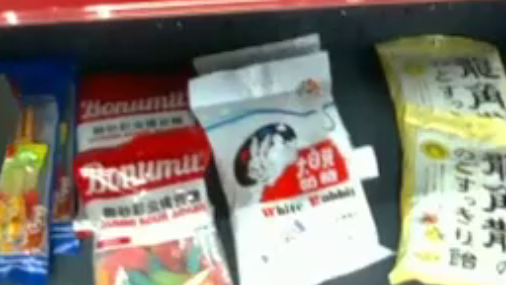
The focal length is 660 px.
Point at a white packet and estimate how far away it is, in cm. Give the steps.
Position in the image: (305, 236)
Endpoints: (250, 65), (318, 284)
Size in the image = √((318 − 250)² + (284 − 65)²) = 229 px
Physical size ≈ 20.9 cm
Depth = focal length × physical size / size in the image = 660 × 20.9 / 229 = 60.2 cm
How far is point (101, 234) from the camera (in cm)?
56.6
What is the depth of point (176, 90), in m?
0.668
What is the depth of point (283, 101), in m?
0.622
